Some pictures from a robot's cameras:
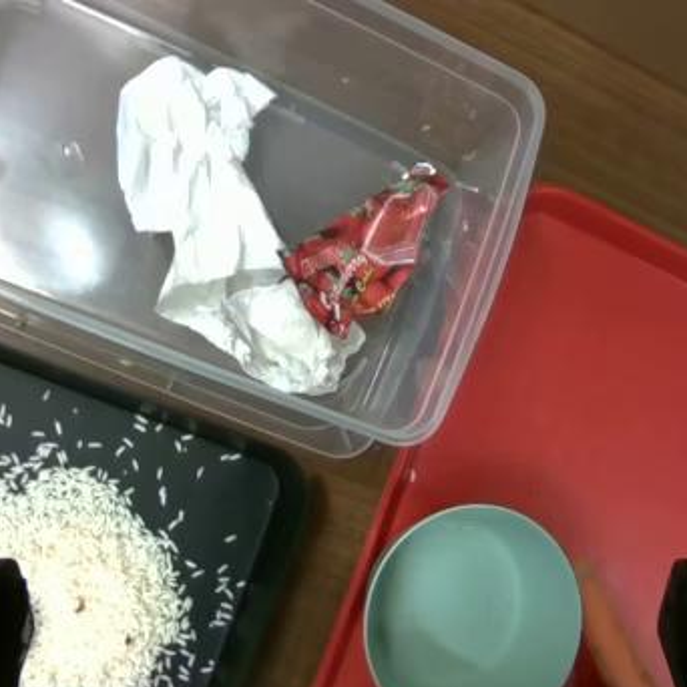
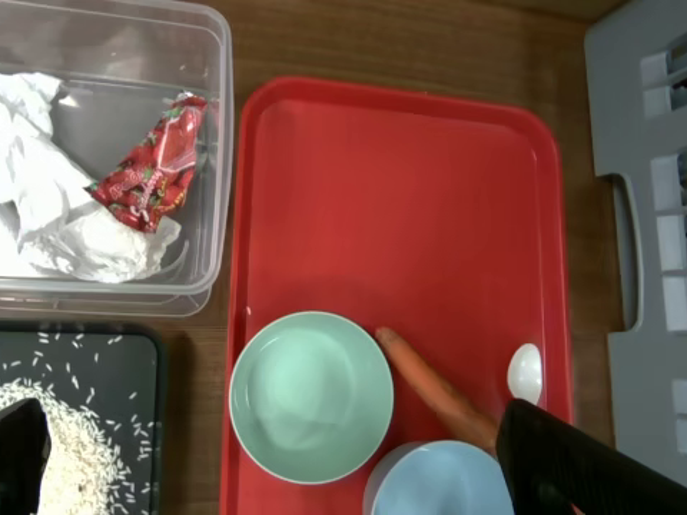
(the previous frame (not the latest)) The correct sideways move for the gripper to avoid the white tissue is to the right.
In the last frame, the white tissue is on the left.
